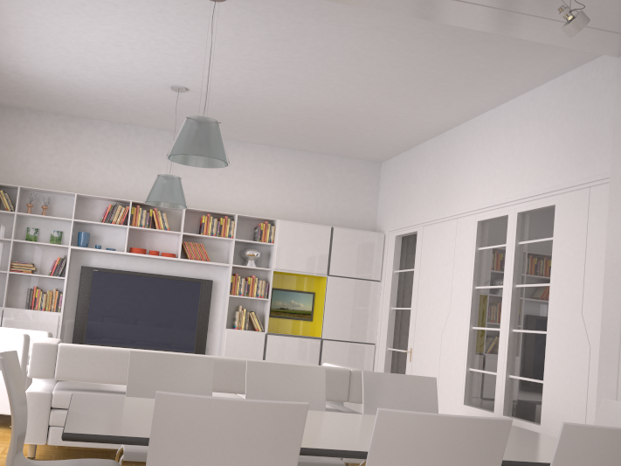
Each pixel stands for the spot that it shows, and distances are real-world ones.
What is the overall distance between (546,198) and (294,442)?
4.93m

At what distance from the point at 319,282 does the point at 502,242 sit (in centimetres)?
342

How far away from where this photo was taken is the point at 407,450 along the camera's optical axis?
2481mm

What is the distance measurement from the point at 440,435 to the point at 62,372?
377 cm

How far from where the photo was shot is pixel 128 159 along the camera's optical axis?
9933mm

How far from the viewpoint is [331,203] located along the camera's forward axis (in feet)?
34.9

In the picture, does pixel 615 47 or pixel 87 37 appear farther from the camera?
pixel 87 37

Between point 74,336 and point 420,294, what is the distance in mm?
4230

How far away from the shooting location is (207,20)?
20.4ft

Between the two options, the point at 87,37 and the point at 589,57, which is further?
the point at 87,37

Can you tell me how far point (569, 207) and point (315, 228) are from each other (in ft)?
13.9

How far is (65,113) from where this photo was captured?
9638mm

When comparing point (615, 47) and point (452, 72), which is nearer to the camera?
point (615, 47)

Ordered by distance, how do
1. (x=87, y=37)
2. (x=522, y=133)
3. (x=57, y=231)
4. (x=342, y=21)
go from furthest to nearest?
1. (x=57, y=231)
2. (x=522, y=133)
3. (x=87, y=37)
4. (x=342, y=21)

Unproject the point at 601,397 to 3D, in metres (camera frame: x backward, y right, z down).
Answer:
(-5.47, 2.02, 1.15)

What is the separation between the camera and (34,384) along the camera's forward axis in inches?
232

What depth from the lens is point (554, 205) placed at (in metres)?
6.69

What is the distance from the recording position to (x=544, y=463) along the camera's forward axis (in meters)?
3.05

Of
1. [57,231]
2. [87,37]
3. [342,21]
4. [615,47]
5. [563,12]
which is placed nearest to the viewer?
[563,12]

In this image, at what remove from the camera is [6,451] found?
5675 mm

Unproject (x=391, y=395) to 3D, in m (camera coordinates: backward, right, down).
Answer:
(-4.60, 0.48, 0.96)

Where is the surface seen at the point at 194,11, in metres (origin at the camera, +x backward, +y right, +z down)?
(-6.06, -0.91, -1.73)

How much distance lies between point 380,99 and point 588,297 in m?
3.00
